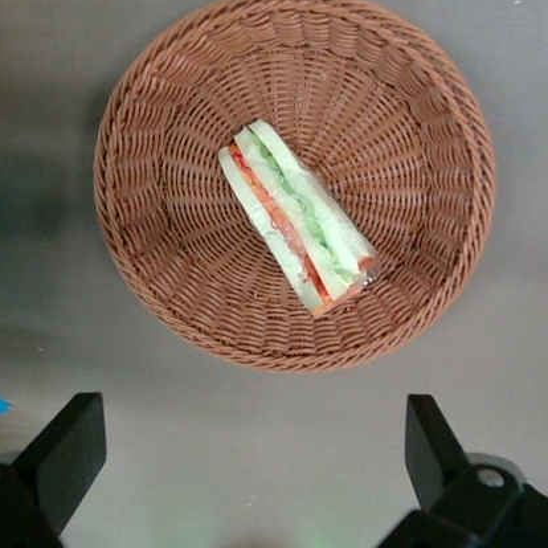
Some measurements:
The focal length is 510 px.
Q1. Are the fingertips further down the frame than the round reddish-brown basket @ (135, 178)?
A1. Yes.

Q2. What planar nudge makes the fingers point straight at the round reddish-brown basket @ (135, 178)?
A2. 0.113 m to the left and 0.058 m up, roughly.

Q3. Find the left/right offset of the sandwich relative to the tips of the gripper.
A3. Estimate: 0.013 m to the right.

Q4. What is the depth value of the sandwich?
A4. 0.339 m.

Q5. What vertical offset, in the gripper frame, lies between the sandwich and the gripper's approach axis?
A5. Target offset 0.034 m up.

